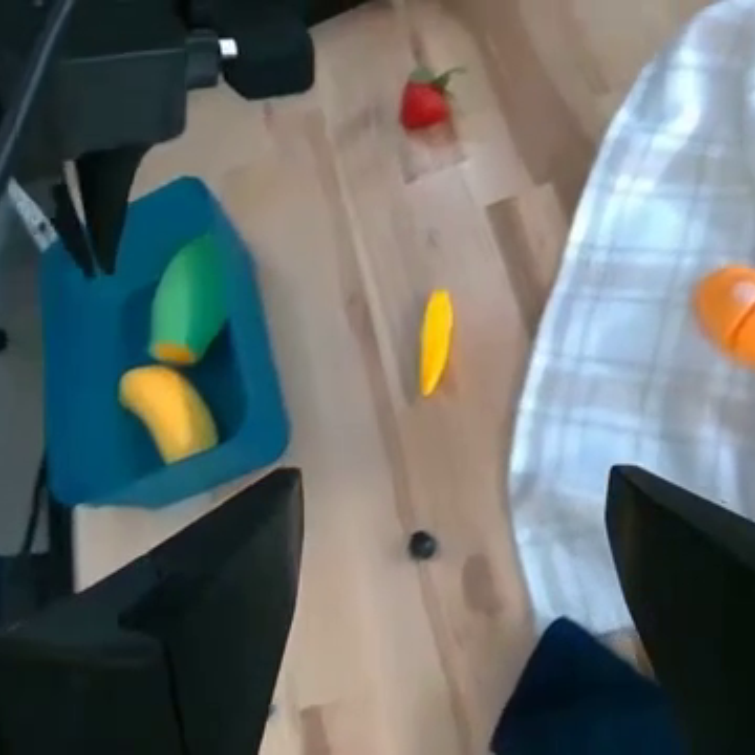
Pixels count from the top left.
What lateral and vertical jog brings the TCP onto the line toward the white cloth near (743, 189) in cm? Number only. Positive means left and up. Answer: [-18.1, 2.1]
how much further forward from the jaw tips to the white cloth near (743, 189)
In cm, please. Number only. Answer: 29.4
